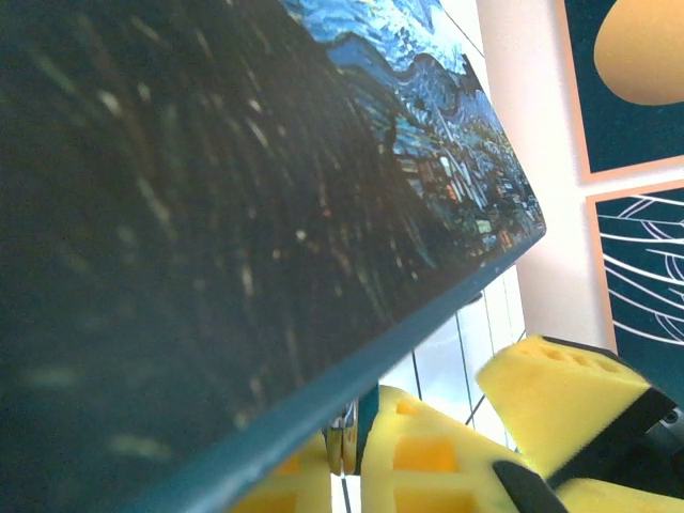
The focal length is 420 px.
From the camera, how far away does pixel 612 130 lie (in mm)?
582

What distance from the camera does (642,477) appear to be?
16.3 centimetres

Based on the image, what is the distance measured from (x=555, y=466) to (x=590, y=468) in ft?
0.047

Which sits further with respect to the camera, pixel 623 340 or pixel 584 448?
pixel 623 340

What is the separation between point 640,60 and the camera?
0.559 metres

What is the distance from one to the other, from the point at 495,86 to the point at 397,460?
2.254ft

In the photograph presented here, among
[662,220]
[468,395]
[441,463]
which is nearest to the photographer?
[441,463]

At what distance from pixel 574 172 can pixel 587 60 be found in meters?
0.156

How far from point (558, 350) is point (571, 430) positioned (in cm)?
3.0

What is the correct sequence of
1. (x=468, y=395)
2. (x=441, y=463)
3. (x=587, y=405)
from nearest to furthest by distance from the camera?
1. (x=441, y=463)
2. (x=587, y=405)
3. (x=468, y=395)

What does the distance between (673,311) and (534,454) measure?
1.811 ft

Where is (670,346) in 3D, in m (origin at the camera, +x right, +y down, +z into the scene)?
(0.453, 0.120, 0.573)

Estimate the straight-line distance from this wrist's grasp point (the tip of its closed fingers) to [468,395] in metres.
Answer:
0.310

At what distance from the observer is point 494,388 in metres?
0.153

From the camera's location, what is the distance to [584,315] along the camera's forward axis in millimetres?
617

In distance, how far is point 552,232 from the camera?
0.626 metres

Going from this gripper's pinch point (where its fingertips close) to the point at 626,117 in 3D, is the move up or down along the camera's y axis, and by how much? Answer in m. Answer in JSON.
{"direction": "up", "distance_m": 0.229}

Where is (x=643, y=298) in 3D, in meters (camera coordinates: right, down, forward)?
(0.423, 0.055, 0.583)

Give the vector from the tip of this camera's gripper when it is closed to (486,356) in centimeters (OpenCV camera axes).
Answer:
(14.9, 6.5, 33.7)

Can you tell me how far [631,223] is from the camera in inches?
22.88

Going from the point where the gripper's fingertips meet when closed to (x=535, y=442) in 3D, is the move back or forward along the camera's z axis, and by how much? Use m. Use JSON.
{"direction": "forward", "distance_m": 0.068}

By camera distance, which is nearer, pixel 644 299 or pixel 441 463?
pixel 441 463

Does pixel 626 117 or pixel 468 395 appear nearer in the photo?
pixel 468 395

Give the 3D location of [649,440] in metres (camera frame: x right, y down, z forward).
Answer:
(0.121, 0.071, 0.164)

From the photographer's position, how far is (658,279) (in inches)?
22.51

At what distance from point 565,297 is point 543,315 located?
0.138ft

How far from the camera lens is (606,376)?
0.153 metres
